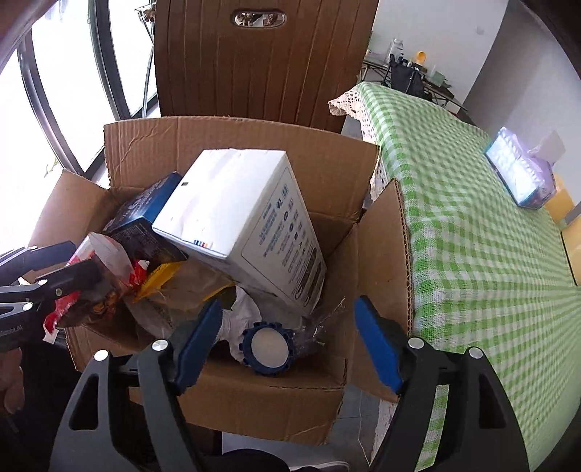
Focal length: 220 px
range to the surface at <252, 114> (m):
0.380
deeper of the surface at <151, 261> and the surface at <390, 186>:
surface at <151, 261>
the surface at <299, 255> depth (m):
0.183
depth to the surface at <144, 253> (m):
0.188
